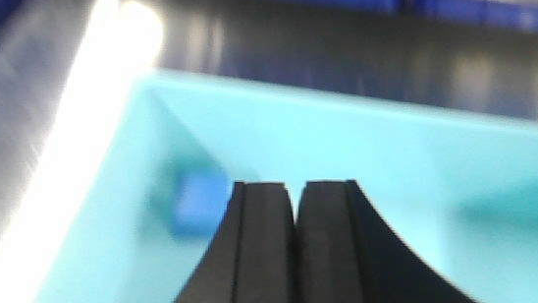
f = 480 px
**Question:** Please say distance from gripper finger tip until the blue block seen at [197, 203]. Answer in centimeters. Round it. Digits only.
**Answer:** 22

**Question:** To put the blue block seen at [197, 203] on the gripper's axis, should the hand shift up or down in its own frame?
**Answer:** down

